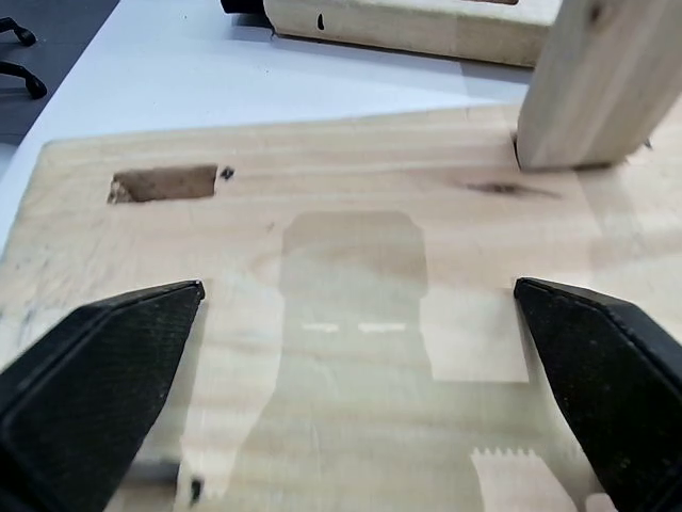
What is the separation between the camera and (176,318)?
0.086m

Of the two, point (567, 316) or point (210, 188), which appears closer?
point (567, 316)

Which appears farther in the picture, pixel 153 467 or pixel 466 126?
pixel 466 126

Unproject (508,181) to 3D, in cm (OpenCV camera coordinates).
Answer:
(5.3, -3.1, 11.2)

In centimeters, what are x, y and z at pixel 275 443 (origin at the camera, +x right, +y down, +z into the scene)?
(-2.0, 4.4, 8.2)

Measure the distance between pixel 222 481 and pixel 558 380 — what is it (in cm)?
8.6

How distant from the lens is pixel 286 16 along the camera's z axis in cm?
16.8

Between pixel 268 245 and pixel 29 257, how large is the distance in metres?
0.078

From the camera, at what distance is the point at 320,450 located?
0.265ft

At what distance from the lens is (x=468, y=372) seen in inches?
3.48

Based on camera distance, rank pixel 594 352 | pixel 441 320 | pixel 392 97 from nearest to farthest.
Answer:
pixel 594 352, pixel 441 320, pixel 392 97

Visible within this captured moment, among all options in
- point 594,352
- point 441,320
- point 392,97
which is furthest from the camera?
point 392,97

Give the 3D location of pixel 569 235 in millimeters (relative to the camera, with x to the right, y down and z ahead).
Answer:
(68, -11, 103)

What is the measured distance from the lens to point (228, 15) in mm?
191

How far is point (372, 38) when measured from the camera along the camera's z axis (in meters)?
0.168

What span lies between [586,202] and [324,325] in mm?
94

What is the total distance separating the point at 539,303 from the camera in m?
0.087

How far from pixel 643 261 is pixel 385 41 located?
6.04 inches

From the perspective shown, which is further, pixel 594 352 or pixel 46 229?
pixel 46 229

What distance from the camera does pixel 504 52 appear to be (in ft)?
0.506

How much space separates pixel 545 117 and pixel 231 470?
0.466ft

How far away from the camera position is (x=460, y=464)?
0.258 feet
